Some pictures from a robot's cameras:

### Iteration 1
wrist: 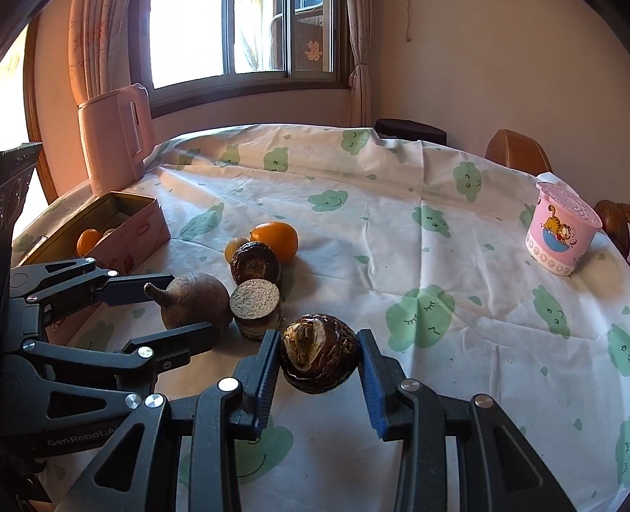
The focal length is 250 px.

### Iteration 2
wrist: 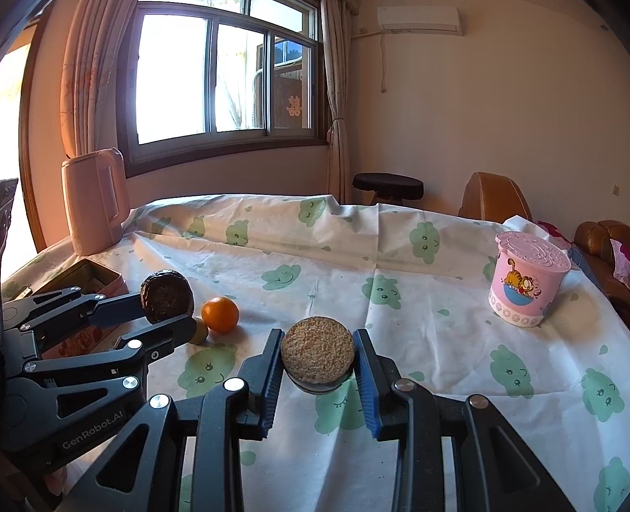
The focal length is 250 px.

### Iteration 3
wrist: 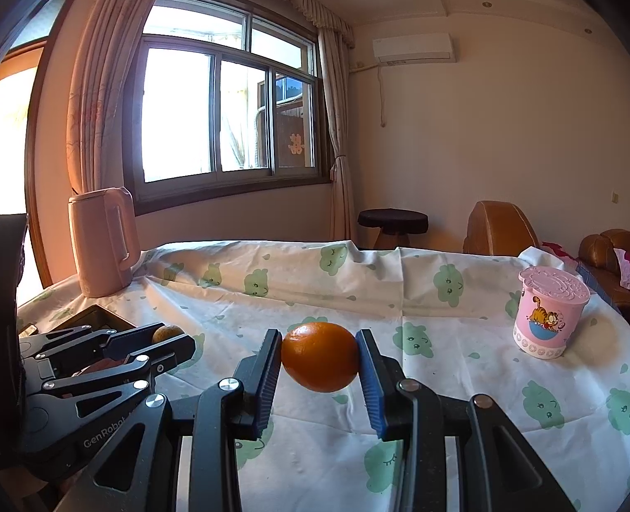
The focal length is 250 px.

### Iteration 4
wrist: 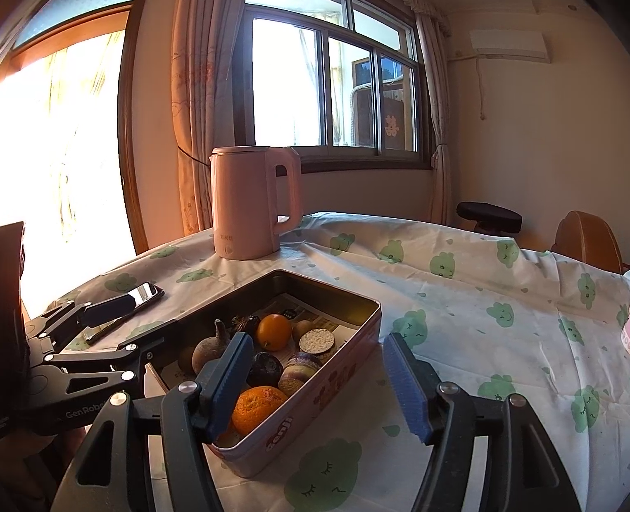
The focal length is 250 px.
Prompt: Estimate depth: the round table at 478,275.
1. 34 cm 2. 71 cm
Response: 1

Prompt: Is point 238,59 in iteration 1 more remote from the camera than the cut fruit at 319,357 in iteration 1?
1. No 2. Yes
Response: 2

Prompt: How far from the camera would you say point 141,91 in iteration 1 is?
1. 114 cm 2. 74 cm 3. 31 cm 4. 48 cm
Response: 3

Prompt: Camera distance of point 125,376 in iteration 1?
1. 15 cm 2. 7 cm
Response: 2

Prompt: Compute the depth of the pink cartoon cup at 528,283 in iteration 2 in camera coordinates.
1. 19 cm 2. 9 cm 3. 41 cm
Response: 1

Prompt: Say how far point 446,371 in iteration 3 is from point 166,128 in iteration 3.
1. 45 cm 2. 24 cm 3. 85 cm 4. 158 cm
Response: 4

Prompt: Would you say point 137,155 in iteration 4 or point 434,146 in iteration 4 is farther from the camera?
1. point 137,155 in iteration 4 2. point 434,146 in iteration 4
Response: 2

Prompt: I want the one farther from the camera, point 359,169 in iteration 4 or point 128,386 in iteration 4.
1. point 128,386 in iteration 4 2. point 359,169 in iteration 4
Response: 2

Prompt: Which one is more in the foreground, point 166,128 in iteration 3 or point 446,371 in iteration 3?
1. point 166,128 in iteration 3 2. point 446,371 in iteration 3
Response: 2

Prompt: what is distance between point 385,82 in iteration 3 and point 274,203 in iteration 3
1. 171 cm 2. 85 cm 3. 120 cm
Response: 1

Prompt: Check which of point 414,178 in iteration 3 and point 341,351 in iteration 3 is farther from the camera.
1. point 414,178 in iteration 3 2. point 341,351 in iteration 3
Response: 1

